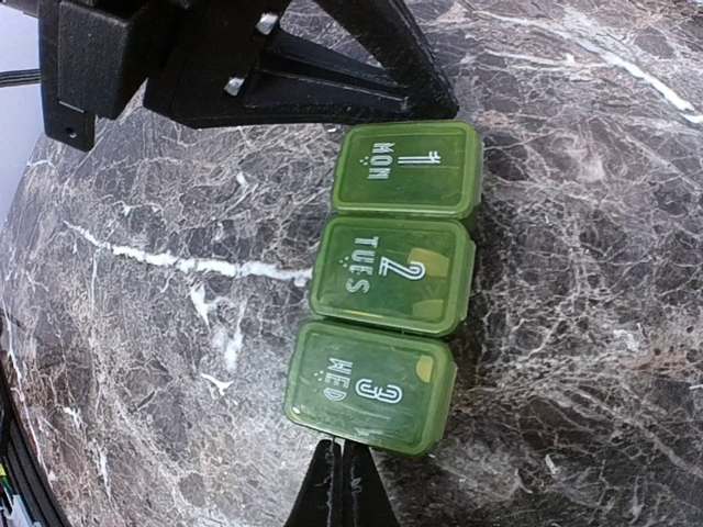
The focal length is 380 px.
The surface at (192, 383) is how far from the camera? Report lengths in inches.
5.7 inches.
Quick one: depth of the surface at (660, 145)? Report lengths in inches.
3.4 inches.
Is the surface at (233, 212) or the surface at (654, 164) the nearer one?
The surface at (654, 164).
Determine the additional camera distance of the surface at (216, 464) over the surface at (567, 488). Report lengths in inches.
2.0 inches.
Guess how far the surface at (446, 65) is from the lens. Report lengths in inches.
5.0 inches.
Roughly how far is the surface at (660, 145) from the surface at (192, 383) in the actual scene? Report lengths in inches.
7.7 inches.
